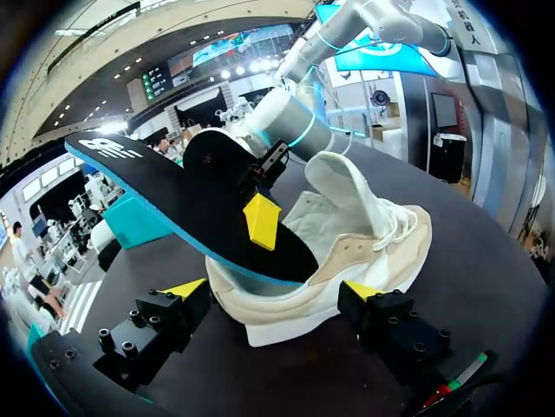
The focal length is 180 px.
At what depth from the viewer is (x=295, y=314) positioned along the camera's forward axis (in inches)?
5.55

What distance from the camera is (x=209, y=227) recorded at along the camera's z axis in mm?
110

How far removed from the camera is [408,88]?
44.06 inches

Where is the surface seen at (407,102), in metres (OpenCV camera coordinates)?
(1.305, -1.090, 1.218)

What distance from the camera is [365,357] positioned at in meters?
0.125

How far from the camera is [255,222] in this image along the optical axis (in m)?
0.131

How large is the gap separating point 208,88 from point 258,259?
6746mm

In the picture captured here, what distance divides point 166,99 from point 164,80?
30.20 inches

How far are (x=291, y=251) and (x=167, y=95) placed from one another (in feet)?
23.512

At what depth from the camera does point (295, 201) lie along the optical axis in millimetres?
420

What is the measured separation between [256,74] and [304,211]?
6695 millimetres

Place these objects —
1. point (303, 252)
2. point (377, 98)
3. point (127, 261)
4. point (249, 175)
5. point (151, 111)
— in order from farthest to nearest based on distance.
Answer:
point (151, 111) > point (377, 98) > point (127, 261) > point (249, 175) > point (303, 252)

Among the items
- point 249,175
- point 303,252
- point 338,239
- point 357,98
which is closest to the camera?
point 338,239

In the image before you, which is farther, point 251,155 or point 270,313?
point 251,155

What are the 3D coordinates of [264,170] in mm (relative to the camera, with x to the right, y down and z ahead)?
(-12, -46, 198)

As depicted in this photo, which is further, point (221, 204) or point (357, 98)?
point (357, 98)

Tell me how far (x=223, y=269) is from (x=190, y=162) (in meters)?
0.125

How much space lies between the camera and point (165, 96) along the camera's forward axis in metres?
4.603

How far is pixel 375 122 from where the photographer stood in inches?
73.38

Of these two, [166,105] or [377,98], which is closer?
[377,98]

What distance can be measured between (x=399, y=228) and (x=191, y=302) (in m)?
0.187

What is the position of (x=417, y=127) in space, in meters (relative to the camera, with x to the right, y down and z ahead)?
(1.479, -0.892, 1.324)

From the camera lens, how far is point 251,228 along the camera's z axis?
13.0cm
